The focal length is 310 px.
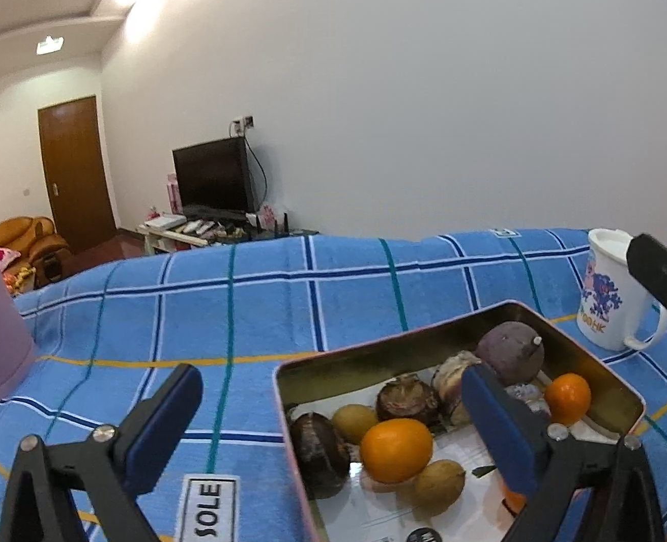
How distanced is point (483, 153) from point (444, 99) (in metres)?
0.258

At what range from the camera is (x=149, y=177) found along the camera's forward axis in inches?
102.05

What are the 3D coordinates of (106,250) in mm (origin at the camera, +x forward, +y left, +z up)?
(3124, 2837, 270)

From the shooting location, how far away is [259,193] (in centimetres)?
176.6

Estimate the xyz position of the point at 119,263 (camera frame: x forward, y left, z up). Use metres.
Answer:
(0.315, 0.261, 0.010)

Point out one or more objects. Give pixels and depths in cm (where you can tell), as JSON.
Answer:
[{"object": "tin tray", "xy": [637, 400]}, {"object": "small brown fruit", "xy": [353, 423], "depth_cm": 16.9}, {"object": "blue checked cloth", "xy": [288, 296], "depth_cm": 28.7}]

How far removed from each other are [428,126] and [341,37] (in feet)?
1.962

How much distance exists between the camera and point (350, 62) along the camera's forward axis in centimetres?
116.1

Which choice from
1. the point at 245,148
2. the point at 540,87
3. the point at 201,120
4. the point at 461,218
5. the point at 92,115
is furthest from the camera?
the point at 92,115

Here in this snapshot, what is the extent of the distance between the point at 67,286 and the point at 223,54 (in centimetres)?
190.0

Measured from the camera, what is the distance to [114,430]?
60 millimetres

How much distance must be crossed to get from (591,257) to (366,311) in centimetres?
23.4

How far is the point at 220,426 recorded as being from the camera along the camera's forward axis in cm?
18.7

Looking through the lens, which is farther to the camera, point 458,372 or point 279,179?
point 279,179

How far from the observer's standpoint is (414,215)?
1.295 metres

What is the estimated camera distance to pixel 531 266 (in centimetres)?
29.6

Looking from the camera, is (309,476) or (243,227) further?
(243,227)

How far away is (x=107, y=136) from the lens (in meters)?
3.089
